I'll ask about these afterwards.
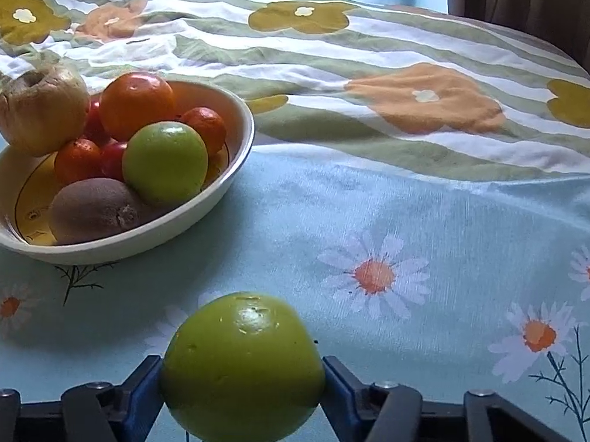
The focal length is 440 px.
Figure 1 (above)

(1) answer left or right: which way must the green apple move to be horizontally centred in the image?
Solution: Right
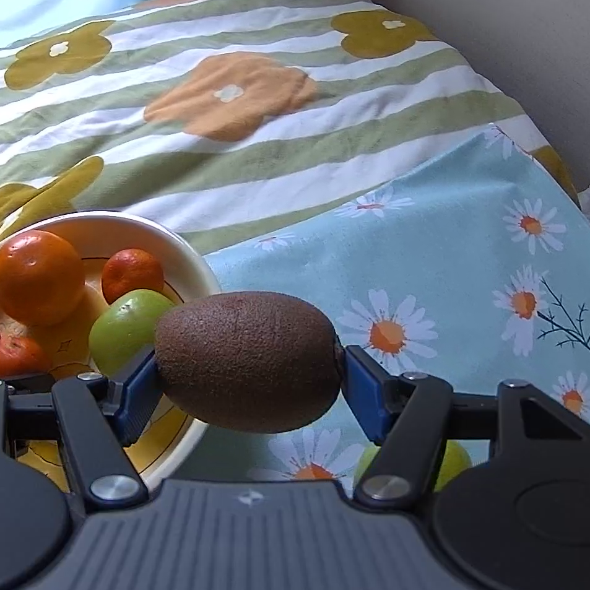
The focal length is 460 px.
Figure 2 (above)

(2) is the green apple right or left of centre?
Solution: Left
